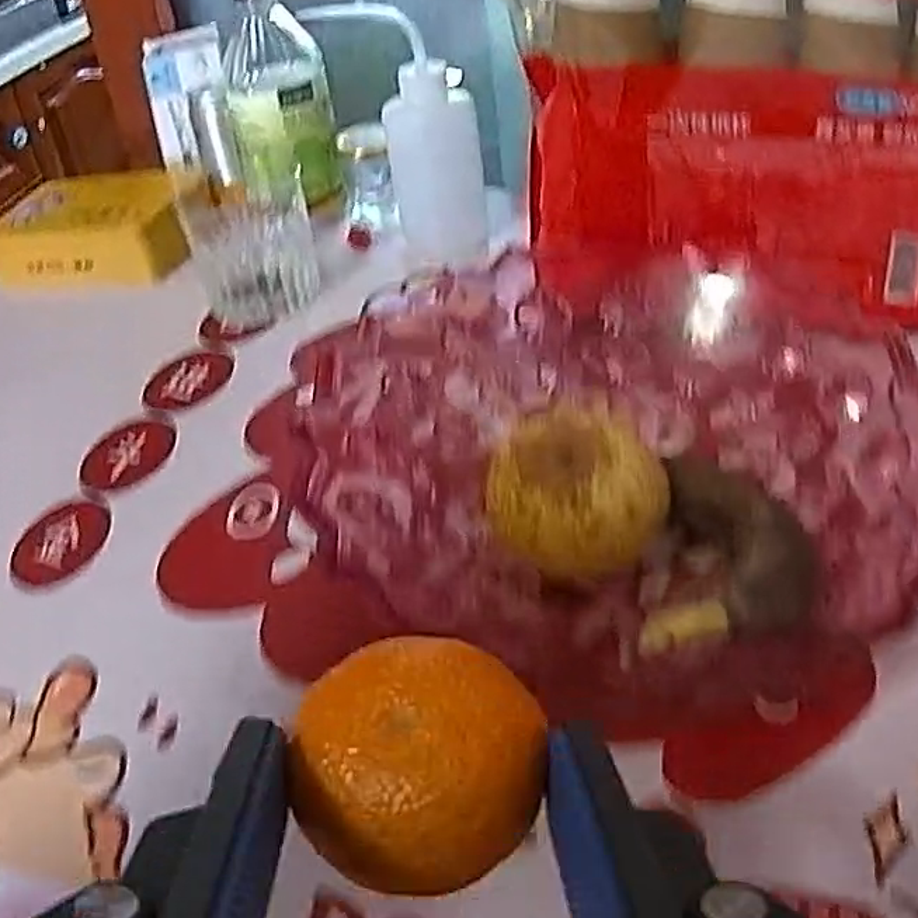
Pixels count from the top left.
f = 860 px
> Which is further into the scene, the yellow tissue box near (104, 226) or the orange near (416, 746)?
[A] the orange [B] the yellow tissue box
B
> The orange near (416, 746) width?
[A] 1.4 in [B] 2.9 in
A
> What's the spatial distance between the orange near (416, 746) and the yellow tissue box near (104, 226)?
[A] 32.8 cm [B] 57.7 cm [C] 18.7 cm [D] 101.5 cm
B
